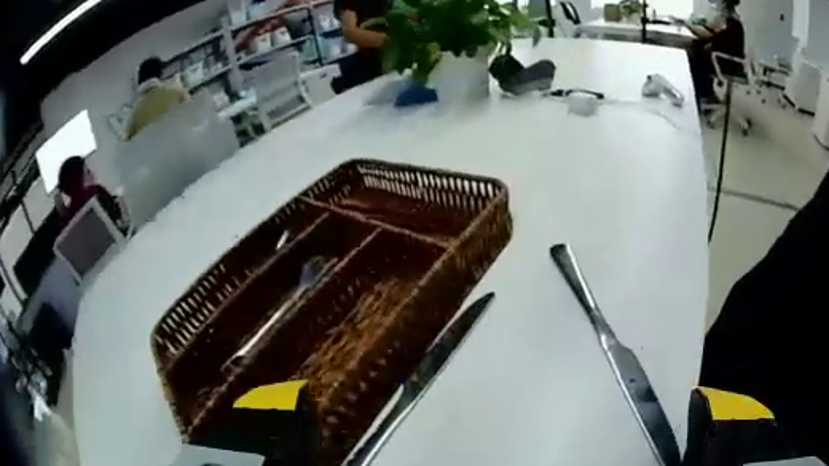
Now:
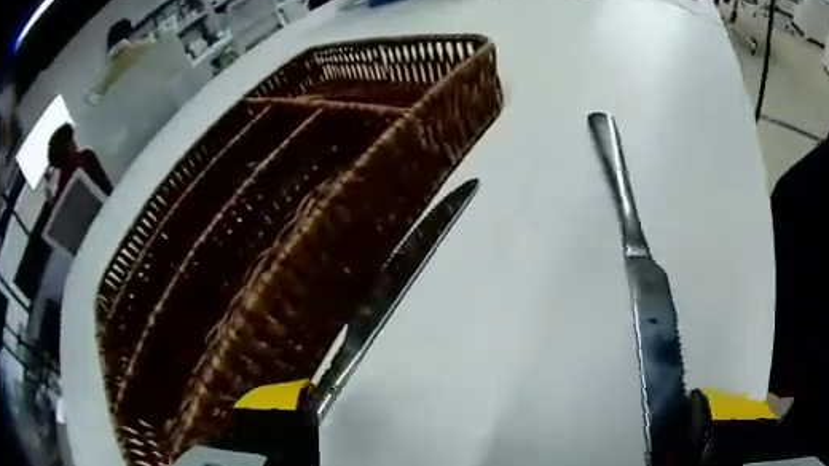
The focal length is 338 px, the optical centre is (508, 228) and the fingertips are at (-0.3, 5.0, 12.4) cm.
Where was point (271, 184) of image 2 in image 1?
[340, 281]
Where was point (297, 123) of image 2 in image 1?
[359, 238]
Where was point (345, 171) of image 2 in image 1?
[409, 286]
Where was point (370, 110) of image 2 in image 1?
[420, 240]
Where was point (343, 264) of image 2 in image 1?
[406, 347]
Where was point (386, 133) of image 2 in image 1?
[436, 263]
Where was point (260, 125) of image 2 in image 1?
[320, 227]
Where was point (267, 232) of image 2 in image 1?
[335, 316]
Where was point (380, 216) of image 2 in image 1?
[430, 316]
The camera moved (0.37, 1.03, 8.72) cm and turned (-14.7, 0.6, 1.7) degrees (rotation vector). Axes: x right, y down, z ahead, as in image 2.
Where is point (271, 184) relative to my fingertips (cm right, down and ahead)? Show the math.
In image 1: (340, 281)
Lens distortion: too large to triangulate
Depth by eye ≈ 16.7 cm
Right of the camera ≈ -14.4 cm
Down from the camera ≈ -2.7 cm
Offset = (right, down, depth) − fingertips = (-14.4, -2.7, 16.7) − (-0.3, 5.0, 12.4) = (-14.1, -7.7, 4.3) cm
Between the fingers? no
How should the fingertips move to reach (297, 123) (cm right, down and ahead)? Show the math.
In image 1: (359, 238)
Lens distortion: too large to triangulate
Depth by eye ≈ 21.5 cm
Right of the camera ≈ -16.4 cm
Down from the camera ≈ -8.2 cm
Offset = (right, down, depth) − fingertips = (-16.4, -8.2, 21.5) − (-0.3, 5.0, 12.4) = (-16.1, -13.2, 9.1) cm
Between the fingers? no
